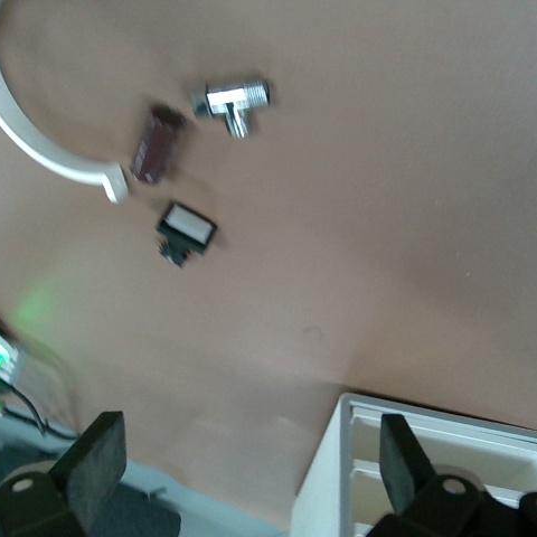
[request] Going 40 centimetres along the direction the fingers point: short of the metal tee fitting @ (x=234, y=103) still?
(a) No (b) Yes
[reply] (a)
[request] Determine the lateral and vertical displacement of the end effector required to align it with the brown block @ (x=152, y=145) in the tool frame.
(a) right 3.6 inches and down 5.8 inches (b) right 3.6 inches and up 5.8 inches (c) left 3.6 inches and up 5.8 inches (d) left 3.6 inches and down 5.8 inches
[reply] (c)
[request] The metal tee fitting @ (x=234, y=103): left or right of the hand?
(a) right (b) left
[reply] (b)
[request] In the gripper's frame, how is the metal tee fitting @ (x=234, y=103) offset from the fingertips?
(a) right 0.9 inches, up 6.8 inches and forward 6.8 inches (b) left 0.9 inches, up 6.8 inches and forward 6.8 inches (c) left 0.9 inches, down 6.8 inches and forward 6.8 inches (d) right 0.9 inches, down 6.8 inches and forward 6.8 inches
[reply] (b)
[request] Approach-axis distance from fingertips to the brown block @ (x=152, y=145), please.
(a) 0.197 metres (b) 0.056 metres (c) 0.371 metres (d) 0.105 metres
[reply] (a)
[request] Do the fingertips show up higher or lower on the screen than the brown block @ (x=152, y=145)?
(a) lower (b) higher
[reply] (a)
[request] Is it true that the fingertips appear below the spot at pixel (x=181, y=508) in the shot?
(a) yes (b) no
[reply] (b)
